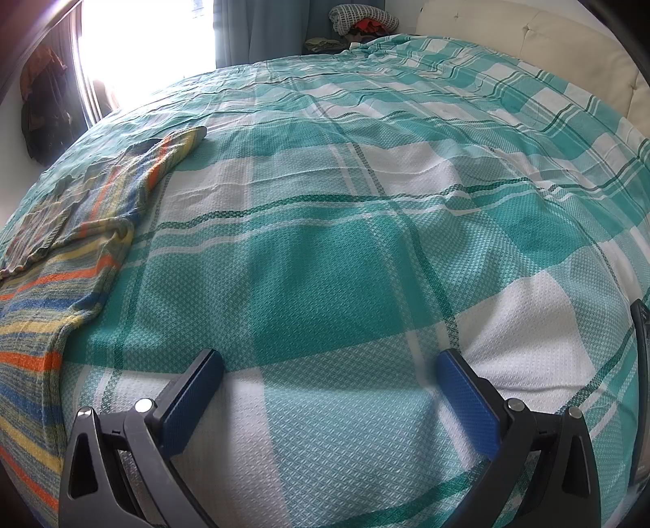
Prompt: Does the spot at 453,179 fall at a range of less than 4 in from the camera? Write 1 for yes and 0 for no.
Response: 0

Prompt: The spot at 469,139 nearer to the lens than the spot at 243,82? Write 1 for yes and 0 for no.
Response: 1

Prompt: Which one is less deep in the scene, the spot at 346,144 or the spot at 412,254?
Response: the spot at 412,254

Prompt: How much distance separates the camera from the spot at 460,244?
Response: about 4.7 in

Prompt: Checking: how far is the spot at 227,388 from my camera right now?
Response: about 3.2 in

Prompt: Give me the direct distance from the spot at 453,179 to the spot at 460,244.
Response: about 2.9 in

